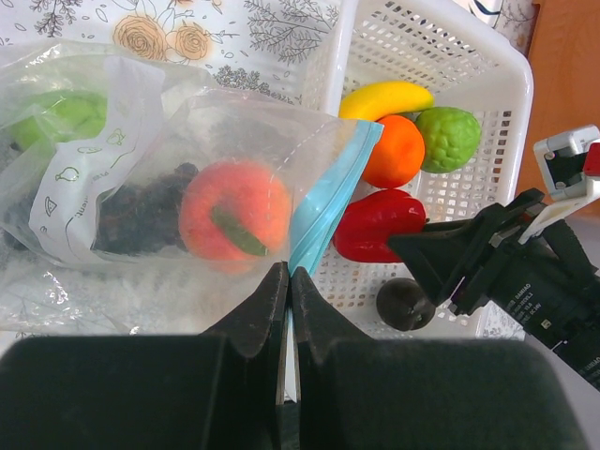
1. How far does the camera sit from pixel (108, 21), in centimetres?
Pixel (108, 21) is at a depth of 27.4 cm.
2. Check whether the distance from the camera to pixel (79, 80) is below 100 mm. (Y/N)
N.
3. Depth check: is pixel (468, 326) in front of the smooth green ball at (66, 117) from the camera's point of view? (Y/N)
N.
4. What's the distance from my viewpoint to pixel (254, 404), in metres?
Relative to the camera, pixel (254, 404) sits at a depth of 0.055 m.
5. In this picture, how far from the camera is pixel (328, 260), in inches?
The depth of pixel (328, 260) is 16.2 in.
